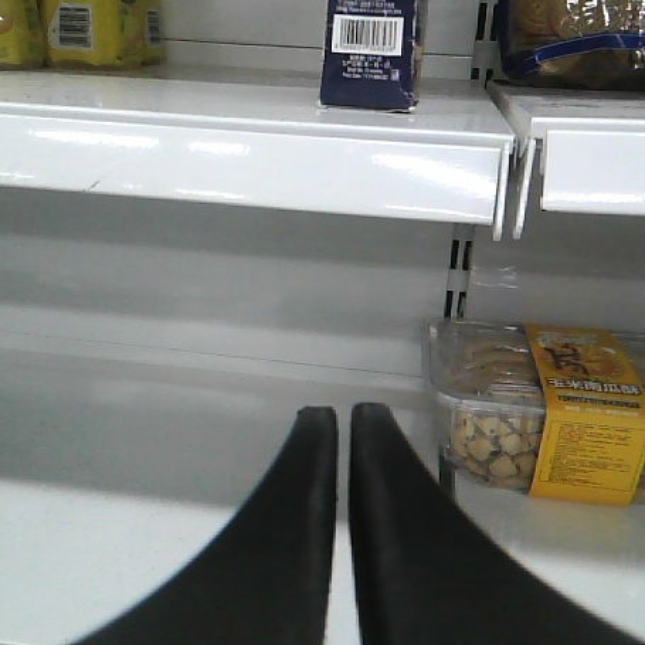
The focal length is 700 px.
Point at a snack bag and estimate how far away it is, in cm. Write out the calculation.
Position in the image: (92, 10)
Opposite edges: (44, 16), (141, 16)
Size in pixels = 141 - 44 = 97 px
Real size ≈ 7.0 cm
Distance from the camera = focal length · real size / size in pixels = 700 · 7.0 / 97 = 50.5 cm
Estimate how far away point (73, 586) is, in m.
0.445
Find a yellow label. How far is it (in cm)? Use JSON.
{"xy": [600, 418], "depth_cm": 48.9}
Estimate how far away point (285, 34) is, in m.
0.594
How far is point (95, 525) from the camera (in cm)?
49.7
